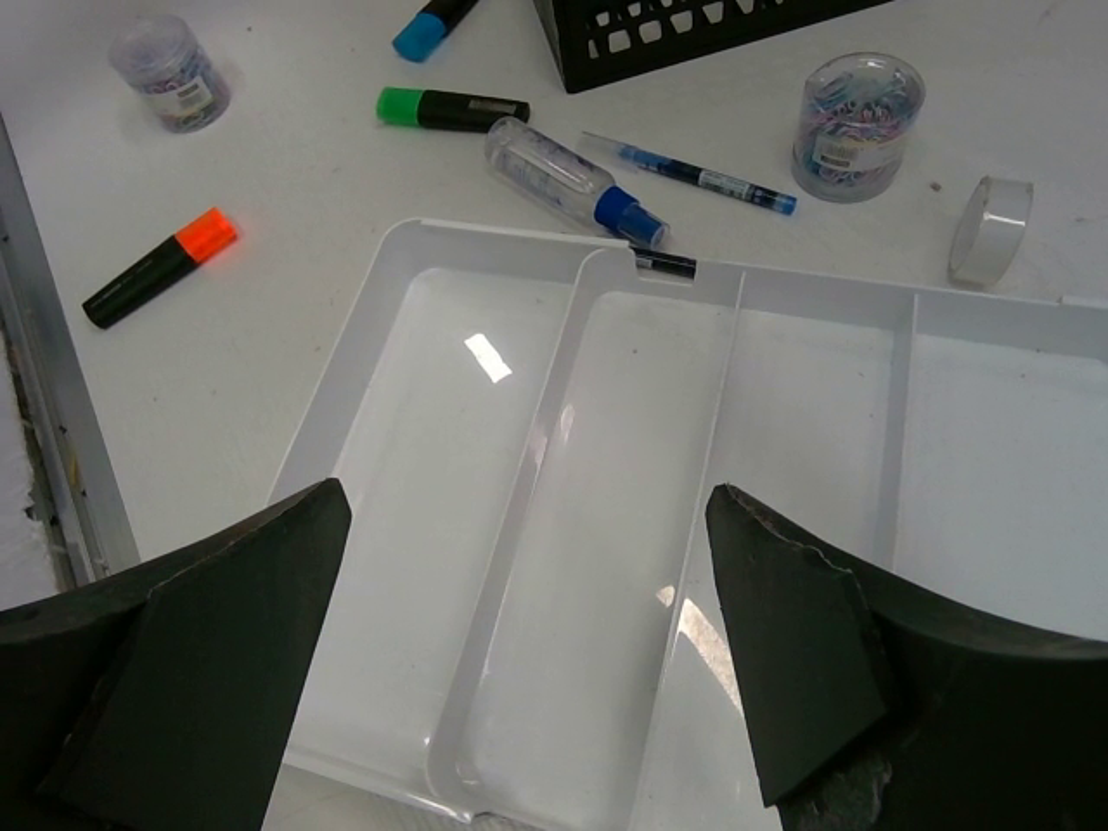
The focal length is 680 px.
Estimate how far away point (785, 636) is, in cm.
10.3
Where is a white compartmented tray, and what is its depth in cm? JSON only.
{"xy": [525, 662], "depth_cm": 30.2}
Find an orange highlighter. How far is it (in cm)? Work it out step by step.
Location: (210, 234)
Edges: (90, 317), (229, 220)
Size in the image = √((229 - 90)² + (317 - 220)²) = 169 px
Physical size ≈ 10.6 cm
Depth = focal length × physical size / size in the image = 680 × 10.6 / 169 = 42.7 cm
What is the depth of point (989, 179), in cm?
32.9
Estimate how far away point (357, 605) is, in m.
0.326
